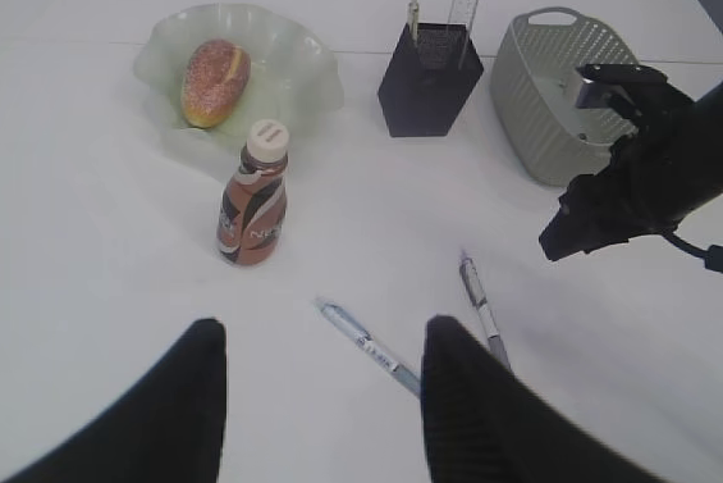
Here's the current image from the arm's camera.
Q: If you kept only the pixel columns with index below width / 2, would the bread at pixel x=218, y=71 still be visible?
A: yes
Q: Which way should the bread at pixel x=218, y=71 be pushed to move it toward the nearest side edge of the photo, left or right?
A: left
